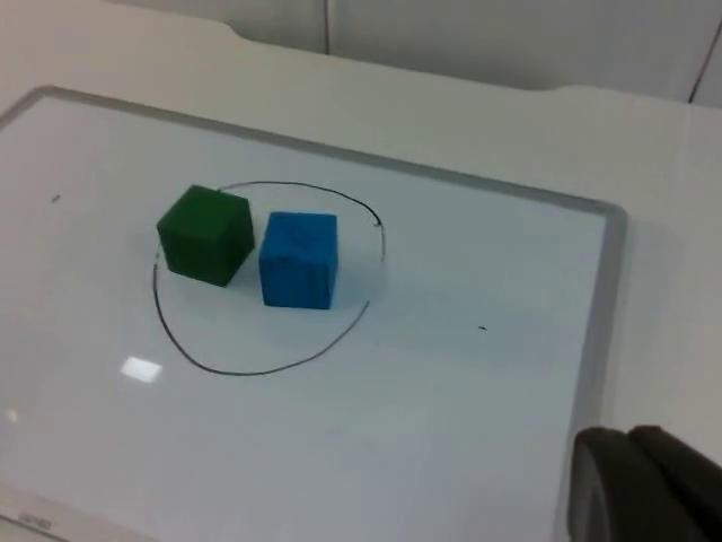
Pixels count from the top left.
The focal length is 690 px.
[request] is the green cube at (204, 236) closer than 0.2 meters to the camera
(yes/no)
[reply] No
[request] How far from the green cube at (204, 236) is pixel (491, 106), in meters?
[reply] Roughly 0.35 meters
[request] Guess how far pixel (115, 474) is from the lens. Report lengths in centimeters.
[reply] Roughly 41 centimeters
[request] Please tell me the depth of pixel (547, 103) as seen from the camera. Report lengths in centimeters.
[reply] Roughly 70 centimeters
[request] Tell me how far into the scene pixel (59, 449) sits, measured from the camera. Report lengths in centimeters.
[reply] Roughly 42 centimeters
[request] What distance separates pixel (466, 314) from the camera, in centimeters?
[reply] Roughly 50 centimeters
